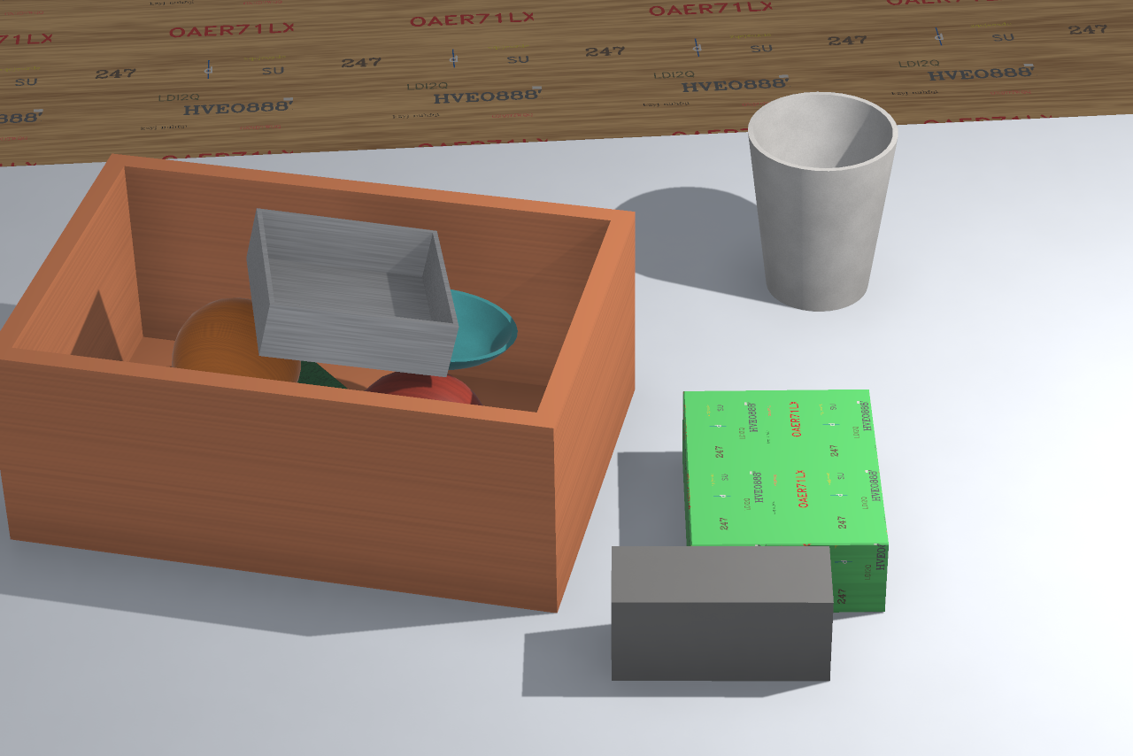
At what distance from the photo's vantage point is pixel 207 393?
1.645 m

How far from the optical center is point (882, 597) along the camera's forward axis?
5.480 feet

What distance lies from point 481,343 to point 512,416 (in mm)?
152

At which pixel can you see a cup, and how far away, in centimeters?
[820,195], 183.6 centimeters

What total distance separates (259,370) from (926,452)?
37.0 cm

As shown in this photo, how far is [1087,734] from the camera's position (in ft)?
5.250

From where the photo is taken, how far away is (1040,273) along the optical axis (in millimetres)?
1925

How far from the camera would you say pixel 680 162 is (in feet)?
6.660

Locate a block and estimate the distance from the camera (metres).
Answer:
(721, 613), 1.609 metres

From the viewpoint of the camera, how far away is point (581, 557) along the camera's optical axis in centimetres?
171.6

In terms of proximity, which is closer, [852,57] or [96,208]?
[96,208]

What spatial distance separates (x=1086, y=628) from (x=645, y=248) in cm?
41.7

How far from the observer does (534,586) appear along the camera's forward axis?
1.672 meters

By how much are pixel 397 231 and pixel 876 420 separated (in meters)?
0.289

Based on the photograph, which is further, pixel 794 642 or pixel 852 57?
pixel 852 57

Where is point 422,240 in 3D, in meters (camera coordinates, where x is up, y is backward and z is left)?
(0.075, -1.765, 0.078)

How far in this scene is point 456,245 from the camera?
1.792 meters

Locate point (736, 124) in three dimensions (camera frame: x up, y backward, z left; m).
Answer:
(0.291, -3.727, -0.195)
